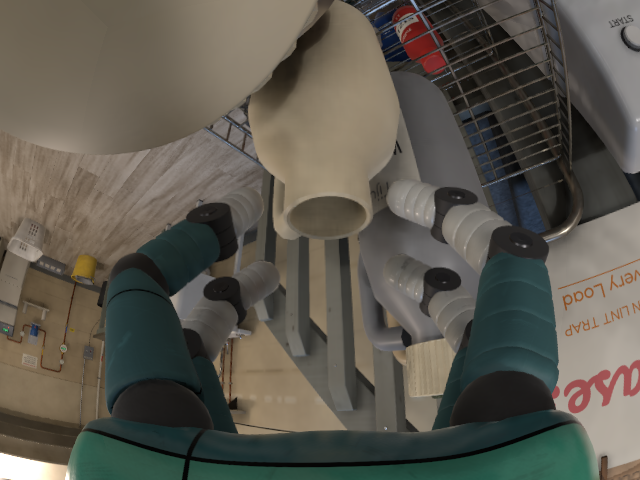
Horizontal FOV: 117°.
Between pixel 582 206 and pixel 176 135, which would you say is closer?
pixel 176 135

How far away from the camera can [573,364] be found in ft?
0.920

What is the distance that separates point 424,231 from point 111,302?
17.0 centimetres

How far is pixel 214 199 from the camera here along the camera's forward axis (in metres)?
2.121

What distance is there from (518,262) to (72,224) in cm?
328.6

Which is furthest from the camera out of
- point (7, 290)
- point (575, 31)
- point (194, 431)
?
point (7, 290)

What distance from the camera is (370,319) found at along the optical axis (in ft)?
0.907

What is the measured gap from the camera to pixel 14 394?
2318 millimetres

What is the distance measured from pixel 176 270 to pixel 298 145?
91mm

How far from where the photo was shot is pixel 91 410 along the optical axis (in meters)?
3.150

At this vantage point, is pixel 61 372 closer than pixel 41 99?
No

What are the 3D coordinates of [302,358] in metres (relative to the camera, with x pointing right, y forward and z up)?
(-0.039, 0.669, -0.265)

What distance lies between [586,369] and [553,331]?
0.386m

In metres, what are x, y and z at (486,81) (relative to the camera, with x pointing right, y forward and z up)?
(0.338, 0.521, 0.322)

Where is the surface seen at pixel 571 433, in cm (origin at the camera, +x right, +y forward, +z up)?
(3.2, 2.5, -2.5)

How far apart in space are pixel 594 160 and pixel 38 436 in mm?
4353

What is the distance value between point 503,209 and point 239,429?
2.071 m

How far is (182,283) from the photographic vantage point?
0.088m

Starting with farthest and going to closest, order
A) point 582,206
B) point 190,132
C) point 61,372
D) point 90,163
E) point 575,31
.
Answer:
point 61,372 → point 90,163 → point 582,206 → point 575,31 → point 190,132

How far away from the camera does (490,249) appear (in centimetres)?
7.7

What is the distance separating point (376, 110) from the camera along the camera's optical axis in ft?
0.490

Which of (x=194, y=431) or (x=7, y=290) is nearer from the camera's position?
(x=194, y=431)

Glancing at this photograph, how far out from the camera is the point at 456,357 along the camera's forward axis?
93mm
